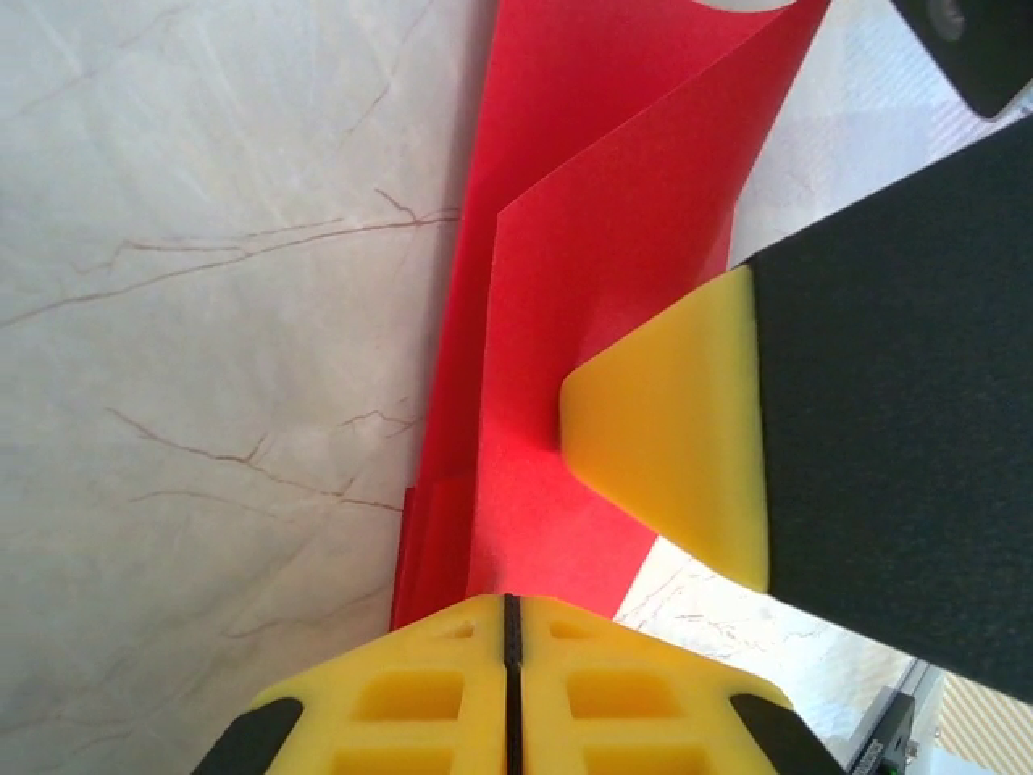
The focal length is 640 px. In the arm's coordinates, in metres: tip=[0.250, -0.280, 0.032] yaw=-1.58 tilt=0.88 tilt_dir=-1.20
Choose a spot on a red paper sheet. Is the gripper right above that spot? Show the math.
Red paper sheet: pixel (636, 157)
Where the gripper would land: (452, 601)
Offset right in the picture ≈ 0.032 m
Offset up in the picture ≈ 0.071 m
Picture right, in the arm's axes = (cos(yaw), sin(yaw)) = (cos(-1.58), sin(-1.58)) = (-0.009, -1.000)
Picture up, in the arm's axes = (-sin(yaw), cos(yaw)) = (1.000, -0.009)
Move = offset right * picture right + offset up * picture up = 0.032 * (-0.009, -1.000) + 0.071 * (1.000, -0.009) = (0.071, -0.033) m
Target = tip + move = (0.250, -0.280) + (0.071, -0.033) = (0.321, -0.313) m
Distance to move = sqrt(0.071^2 + (-0.033)^2) = 0.078 m
Lined up (within 0.02 m)? 0.078 >= 0.02, so no
